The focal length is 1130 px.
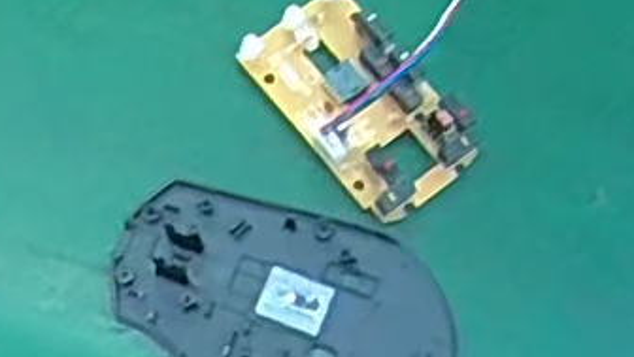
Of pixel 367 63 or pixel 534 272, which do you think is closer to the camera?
pixel 367 63

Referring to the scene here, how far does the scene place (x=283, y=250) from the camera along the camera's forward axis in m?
0.36

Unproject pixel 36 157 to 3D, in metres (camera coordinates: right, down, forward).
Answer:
(-0.093, -0.007, 0.372)

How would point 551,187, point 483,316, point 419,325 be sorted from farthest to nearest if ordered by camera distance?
point 483,316 > point 551,187 > point 419,325

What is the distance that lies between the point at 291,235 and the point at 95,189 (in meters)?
0.07

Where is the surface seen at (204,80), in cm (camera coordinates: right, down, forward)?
(-3.8, -3.3, 38.2)

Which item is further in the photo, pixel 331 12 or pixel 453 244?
pixel 453 244

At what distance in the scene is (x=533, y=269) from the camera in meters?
0.55

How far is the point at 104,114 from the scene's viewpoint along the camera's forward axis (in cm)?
37.5

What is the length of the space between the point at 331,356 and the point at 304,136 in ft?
0.24

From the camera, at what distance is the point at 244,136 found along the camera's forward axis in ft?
1.23

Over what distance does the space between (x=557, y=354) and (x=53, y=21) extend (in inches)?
11.44

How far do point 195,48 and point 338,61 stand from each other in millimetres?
49

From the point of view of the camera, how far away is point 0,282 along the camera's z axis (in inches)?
14.18

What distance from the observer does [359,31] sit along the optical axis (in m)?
0.39

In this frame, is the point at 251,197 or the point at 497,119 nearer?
the point at 251,197

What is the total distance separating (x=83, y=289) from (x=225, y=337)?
4.8 cm

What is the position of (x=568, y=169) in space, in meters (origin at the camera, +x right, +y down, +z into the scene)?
(0.113, -0.004, 0.511)

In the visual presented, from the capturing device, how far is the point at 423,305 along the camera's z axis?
35.9cm

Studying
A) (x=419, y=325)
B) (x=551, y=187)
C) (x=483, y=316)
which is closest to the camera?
(x=419, y=325)

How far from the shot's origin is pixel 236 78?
383 mm

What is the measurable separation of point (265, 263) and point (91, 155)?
0.224ft

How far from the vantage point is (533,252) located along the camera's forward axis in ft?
1.78
